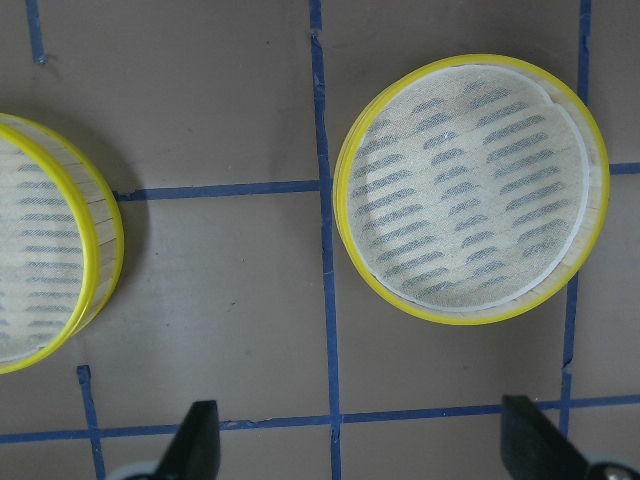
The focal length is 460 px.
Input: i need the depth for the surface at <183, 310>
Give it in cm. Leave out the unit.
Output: 45.1
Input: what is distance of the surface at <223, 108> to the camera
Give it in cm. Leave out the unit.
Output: 41.6
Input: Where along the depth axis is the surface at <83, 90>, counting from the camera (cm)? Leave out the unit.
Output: 40.9
